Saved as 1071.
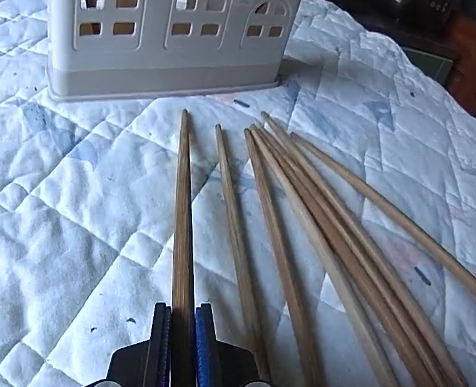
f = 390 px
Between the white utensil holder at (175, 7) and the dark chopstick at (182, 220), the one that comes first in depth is the dark chopstick.
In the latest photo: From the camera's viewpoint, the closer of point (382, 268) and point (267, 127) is point (382, 268).
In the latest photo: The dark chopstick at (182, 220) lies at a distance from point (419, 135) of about 28.2 cm.
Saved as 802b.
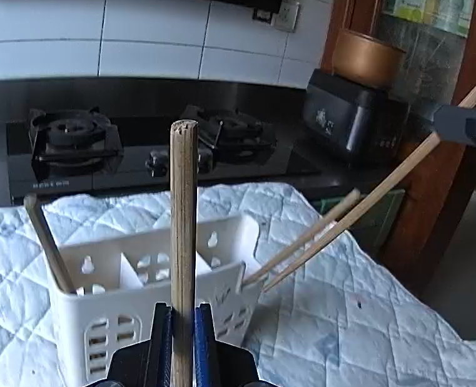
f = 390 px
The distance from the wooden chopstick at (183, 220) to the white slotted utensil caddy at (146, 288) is 15.8 cm.
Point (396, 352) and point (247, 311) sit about 22.9 cm from each other.
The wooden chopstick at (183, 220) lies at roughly 11.0 cm from the camera.
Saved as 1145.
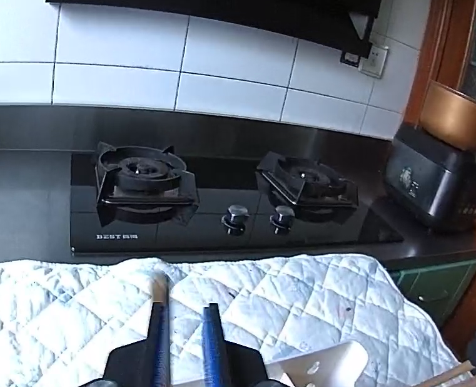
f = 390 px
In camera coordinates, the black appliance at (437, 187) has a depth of 92.8 cm.
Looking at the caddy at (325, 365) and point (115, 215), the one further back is point (115, 215).
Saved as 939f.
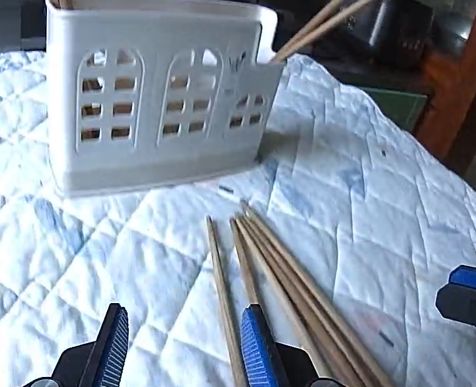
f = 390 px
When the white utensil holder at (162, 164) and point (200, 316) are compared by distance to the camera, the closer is point (200, 316).
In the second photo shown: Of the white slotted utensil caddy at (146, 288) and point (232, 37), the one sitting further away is point (232, 37).
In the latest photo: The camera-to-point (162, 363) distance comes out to 19.3 cm.
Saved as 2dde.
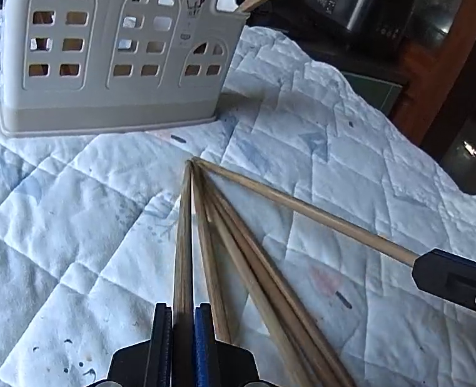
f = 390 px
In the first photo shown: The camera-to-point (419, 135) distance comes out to 34.8 cm.
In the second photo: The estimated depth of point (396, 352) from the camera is 43.7 cm.
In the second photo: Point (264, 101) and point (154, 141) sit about 53.8 cm from each other.
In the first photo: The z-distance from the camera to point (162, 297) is 15.7 cm.
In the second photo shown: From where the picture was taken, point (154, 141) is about 94.9 cm away.
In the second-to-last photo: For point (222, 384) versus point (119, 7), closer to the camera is point (222, 384).
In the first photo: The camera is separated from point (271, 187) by 22.4 cm.
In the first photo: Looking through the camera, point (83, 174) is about 19.7 cm away.
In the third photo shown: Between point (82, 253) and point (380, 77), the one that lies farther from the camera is point (380, 77).
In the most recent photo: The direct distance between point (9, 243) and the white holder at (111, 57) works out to 14.5 cm.
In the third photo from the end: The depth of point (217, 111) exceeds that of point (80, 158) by 18.8 cm.
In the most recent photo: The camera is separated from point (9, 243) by 18.1 cm.
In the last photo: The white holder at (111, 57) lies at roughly 24.9 cm from the camera.
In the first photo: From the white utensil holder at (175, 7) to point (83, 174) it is 12.4 cm.
